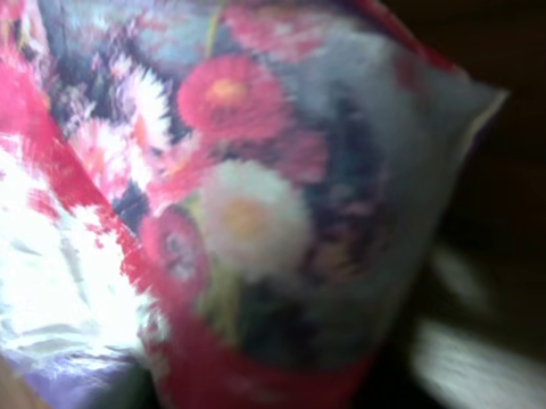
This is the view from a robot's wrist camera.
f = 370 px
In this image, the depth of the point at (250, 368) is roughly 2.4 inches.
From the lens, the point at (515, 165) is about 3.1 inches away.
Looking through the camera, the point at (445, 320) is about 3.7 inches away.
